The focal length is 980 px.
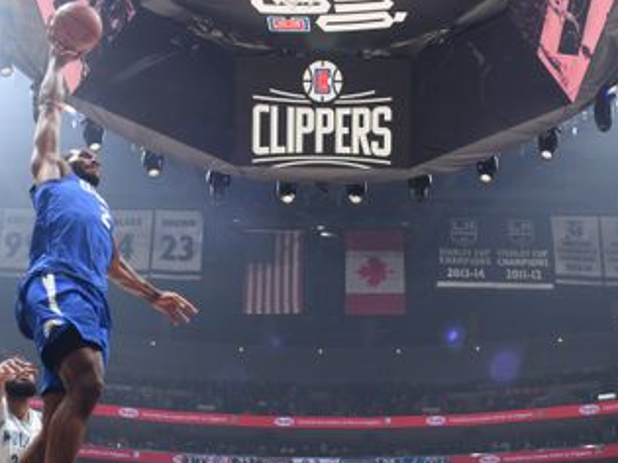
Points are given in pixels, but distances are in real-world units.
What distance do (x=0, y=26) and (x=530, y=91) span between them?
205 inches

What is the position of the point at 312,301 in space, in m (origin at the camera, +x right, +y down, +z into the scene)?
(0.17, 2.86, 39.94)

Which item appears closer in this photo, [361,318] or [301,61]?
[301,61]

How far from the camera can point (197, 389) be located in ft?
136

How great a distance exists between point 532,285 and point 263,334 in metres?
16.3

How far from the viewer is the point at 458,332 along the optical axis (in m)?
42.2

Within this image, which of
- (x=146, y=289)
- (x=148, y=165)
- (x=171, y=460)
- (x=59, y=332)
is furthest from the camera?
(x=171, y=460)

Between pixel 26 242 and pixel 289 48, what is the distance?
22.2 meters

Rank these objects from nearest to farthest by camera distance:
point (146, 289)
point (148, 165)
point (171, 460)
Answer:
point (146, 289) < point (148, 165) < point (171, 460)

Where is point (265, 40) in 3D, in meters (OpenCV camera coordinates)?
(-0.46, -2.04, 10.52)

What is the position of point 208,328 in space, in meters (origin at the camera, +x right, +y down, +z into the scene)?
(-4.35, 4.25, 42.65)

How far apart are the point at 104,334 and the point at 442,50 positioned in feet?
22.7

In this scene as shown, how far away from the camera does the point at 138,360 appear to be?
43014 mm

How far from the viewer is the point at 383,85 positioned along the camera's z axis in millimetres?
10157

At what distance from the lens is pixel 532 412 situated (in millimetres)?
38093

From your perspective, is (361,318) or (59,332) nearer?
(59,332)

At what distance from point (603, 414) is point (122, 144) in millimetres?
21576

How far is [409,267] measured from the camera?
38437 mm

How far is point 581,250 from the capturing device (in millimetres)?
29932

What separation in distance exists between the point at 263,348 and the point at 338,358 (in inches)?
133

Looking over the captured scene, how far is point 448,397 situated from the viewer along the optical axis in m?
41.5

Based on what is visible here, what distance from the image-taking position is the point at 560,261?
29.5 meters

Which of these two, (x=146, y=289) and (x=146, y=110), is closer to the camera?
(x=146, y=289)
